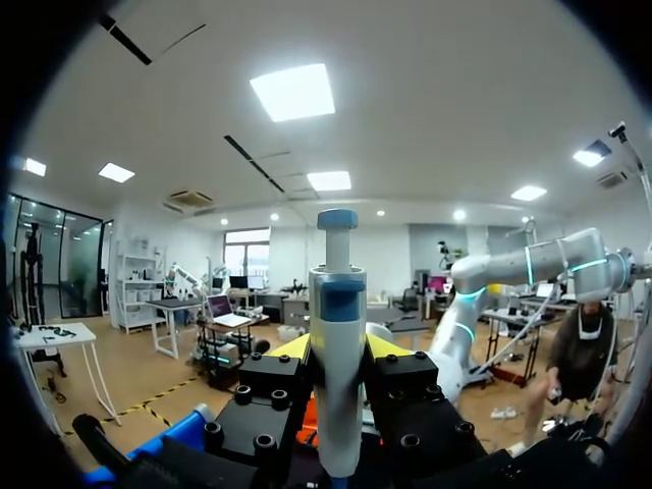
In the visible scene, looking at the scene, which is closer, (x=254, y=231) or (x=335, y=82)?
(x=335, y=82)

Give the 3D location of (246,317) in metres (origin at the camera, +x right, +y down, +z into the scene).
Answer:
(-0.995, 0.683, 2.155)

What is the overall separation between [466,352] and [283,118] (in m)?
2.053

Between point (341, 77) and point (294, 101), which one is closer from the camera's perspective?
point (341, 77)

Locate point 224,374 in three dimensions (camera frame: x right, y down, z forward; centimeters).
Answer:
(-132.8, 141.3, 202.5)

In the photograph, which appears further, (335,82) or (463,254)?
(463,254)

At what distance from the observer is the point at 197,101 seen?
3.940 feet

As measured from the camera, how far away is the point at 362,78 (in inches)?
48.92

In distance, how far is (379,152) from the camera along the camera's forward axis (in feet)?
7.754

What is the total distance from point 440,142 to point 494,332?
3.646 m

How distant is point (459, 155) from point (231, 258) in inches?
234.90

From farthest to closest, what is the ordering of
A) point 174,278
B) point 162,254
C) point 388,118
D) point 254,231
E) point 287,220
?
point 254,231
point 287,220
point 162,254
point 174,278
point 388,118

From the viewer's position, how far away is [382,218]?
4.993 metres

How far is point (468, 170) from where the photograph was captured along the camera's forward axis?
2528 millimetres

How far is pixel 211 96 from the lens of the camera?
1200mm

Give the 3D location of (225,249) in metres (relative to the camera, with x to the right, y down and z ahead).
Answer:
(-3.280, -0.173, 5.790)

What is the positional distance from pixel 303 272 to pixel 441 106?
475.9cm

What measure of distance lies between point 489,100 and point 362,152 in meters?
1.601

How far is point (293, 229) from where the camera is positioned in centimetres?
565.6

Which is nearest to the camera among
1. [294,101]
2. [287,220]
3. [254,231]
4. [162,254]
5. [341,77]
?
[341,77]

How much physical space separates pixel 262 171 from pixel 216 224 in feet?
10.090

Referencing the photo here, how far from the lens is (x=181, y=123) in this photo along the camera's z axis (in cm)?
140.5

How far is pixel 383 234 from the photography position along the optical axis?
5416 millimetres
